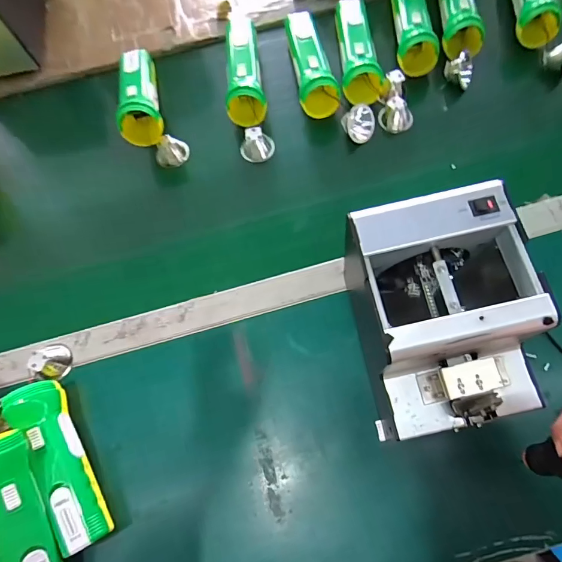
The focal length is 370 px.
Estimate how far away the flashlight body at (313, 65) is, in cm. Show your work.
Edge pixels: (302, 12), (324, 119)
Real size ≈ 14.9 cm
Size in pixels = √((324 - 302)² + (119 - 12)²) = 109 px
Distance = focal length × real size / size in pixels = 370 × 14.9 / 109 = 50.6 cm
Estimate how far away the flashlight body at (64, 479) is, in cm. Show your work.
Edge pixels: (25, 385), (94, 543)
Real size ≈ 17.0 cm
Size in pixels = √((94 - 25)² + (543 - 385)²) = 172 px
Distance = focal length × real size / size in pixels = 370 × 17.0 / 172 = 36.6 cm
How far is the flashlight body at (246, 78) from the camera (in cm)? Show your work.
Edge pixels: (246, 16), (245, 128)
Real size ≈ 15.3 cm
Size in pixels = √((246 - 245)² + (128 - 16)²) = 112 px
Distance = focal length × real size / size in pixels = 370 × 15.3 / 112 = 50.5 cm
